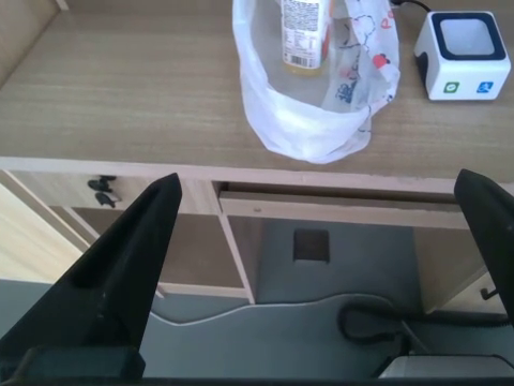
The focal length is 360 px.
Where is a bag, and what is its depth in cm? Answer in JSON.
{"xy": [308, 113], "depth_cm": 34.3}
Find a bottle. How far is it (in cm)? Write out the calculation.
Position in the image: (313, 17)
Opposite edges: (283, 38), (329, 38)
Size in pixels = 329 - 283 = 46 px
Physical size ≈ 6.0 cm
Depth = focal length * physical size / size in pixels = 360 * 6.0 / 46 = 47.0 cm
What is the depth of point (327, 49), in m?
0.49
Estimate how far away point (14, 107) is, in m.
0.48
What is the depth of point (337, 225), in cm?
118.3
